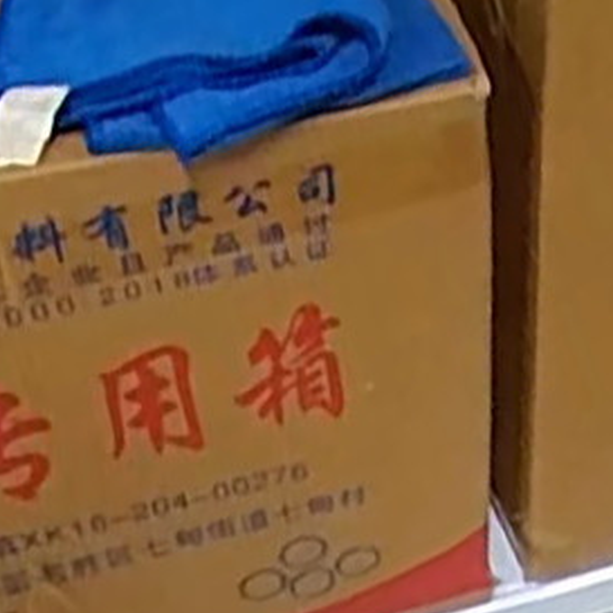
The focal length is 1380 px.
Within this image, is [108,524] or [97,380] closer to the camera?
[97,380]

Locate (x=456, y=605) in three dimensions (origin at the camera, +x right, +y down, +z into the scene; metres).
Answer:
(0.106, 0.209, 0.987)

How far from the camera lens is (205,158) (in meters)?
0.657

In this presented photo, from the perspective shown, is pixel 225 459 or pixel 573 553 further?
pixel 573 553

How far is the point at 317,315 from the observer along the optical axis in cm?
74.9

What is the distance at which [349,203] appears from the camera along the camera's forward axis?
700mm

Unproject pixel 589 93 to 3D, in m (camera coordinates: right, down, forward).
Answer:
(0.146, -0.110, 0.700)

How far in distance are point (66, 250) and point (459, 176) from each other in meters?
0.197

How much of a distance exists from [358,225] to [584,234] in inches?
5.80

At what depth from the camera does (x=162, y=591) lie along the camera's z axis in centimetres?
89.6

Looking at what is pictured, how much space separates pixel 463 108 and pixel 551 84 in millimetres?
51

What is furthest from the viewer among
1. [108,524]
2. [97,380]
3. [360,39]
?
[108,524]

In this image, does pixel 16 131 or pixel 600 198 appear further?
pixel 600 198

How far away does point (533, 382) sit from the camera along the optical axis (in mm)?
858

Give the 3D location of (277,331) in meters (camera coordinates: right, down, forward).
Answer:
(-0.015, 0.013, 0.752)

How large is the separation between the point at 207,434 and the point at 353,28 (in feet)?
0.906

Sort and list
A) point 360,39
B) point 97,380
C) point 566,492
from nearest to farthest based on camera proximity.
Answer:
point 360,39 < point 97,380 < point 566,492

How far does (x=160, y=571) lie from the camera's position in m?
0.881

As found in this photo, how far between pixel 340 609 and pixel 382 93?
1.402ft

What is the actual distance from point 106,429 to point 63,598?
150 mm

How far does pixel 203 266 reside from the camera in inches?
28.13

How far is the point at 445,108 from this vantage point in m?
0.670

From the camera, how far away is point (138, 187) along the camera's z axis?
0.660 metres
